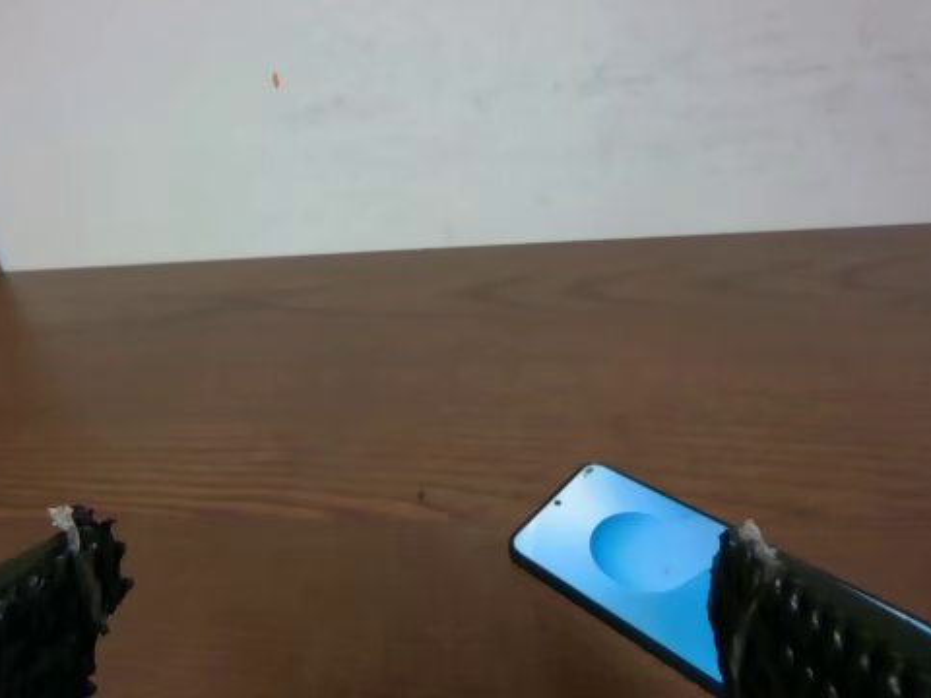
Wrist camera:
**In order to align with the phone @ (617,543), should the arm translate left or right?**
right

**how far ahead along the gripper direction is the phone @ (617,543)
Use m. Leave out the unit.**
0.148

